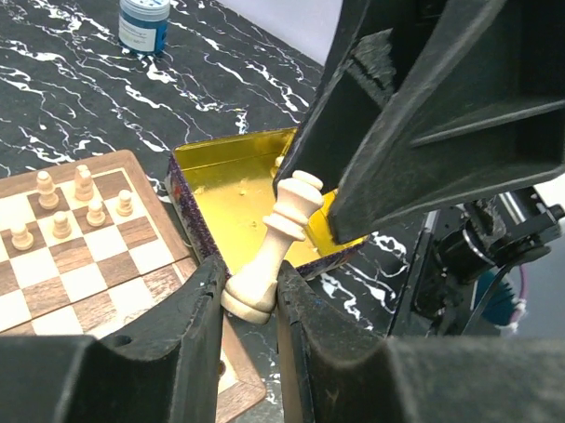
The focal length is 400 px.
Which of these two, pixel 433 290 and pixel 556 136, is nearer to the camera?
pixel 556 136

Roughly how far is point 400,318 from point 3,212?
1.367ft

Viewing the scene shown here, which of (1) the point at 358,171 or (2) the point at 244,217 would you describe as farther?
(2) the point at 244,217

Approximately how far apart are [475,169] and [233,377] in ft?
0.885

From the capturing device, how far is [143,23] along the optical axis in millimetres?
517

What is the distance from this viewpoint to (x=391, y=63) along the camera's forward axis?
164 mm

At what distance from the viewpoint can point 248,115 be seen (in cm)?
55.9

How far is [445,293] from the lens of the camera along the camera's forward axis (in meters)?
0.494

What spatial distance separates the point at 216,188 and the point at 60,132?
0.186 m

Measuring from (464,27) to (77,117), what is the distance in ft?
1.483

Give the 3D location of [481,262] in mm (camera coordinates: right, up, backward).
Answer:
(229, -59, -476)

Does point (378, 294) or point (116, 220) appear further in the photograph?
point (378, 294)

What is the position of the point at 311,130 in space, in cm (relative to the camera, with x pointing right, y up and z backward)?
(1.1, 3.1, -15.4)

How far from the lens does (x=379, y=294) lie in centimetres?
46.8

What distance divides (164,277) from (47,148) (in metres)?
0.204

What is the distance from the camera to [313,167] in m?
0.160

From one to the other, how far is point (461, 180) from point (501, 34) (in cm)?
4.5

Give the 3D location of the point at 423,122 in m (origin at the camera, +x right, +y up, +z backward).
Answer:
(0.041, 0.026, -0.121)

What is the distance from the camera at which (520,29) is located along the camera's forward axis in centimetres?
12.6

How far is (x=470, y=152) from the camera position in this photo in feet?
0.444

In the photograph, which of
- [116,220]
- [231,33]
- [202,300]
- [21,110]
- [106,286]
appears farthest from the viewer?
[231,33]

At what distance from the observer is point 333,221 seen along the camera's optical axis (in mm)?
121

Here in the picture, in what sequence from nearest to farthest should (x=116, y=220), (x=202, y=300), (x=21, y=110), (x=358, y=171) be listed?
(x=202, y=300) < (x=358, y=171) < (x=116, y=220) < (x=21, y=110)
